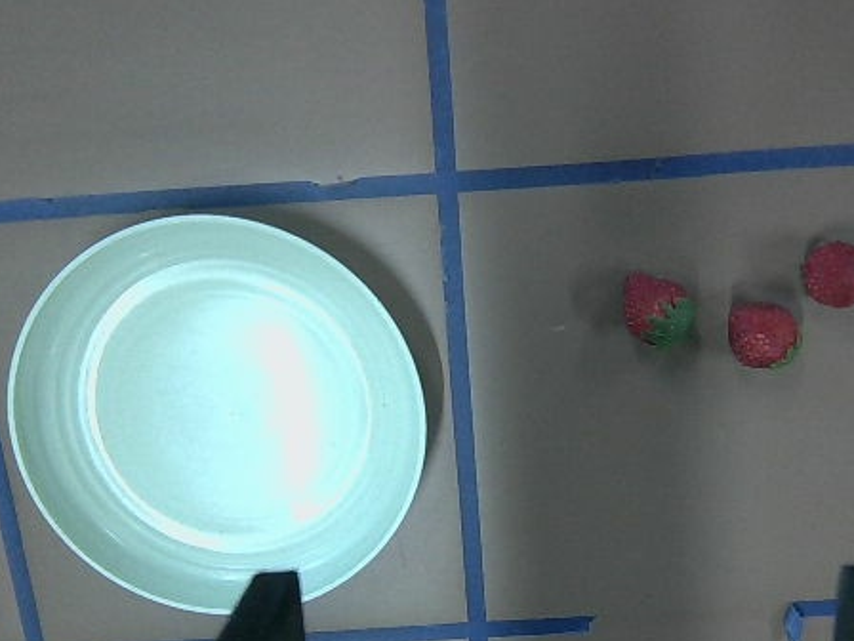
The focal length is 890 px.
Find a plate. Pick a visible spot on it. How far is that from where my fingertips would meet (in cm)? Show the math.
Where the fingertips would meet: pixel (567, 590), depth ≈ 15.9 cm
Plate: pixel (218, 405), depth ≈ 44.4 cm
Ahead = object depth − fingertip depth = 44.4 − 15.9 = 28.5 cm
Right of the fingertips ≈ -15.3 cm
Down from the fingertips ≈ -2.3 cm
Total distance = √(ahead² + right² + down²) = √(28.5² + (-15.3)² + (-2.3)²) = 32.4 cm
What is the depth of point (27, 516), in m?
0.463
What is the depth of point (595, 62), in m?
0.407
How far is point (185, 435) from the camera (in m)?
0.447
